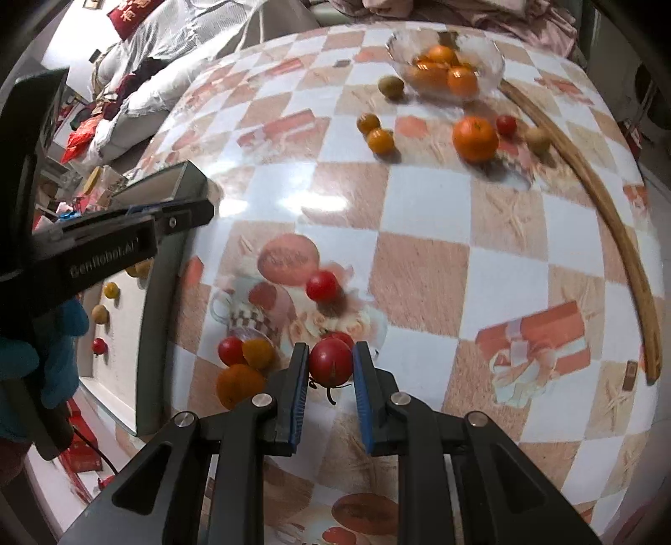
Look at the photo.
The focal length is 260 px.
Question: Which is closer to the camera if you compare pixel x=374, y=394 and pixel x=390, y=336?
Answer: Pixel x=374, y=394 is in front.

Question: Compute the depth of pixel x=392, y=141 in camera coordinates.
Answer: 178 mm.

Question: Pixel x=141, y=162 vs pixel x=156, y=336: is the first one nearer the camera?
Answer: no

